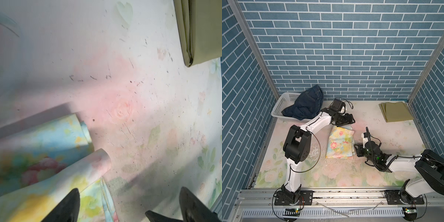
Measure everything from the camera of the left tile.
Q1. Farther one, the loose roll seen at (98, 163) or the spot at pixel (168, 14)?
A1. the spot at pixel (168, 14)

Q2. whats closer to the camera the spot at pixel (130, 30) or the spot at pixel (217, 152)
A2. the spot at pixel (130, 30)

Q3. How far away from the viewer does the spot at pixel (118, 107) sit? No need to be exact.
A3. 9 inches

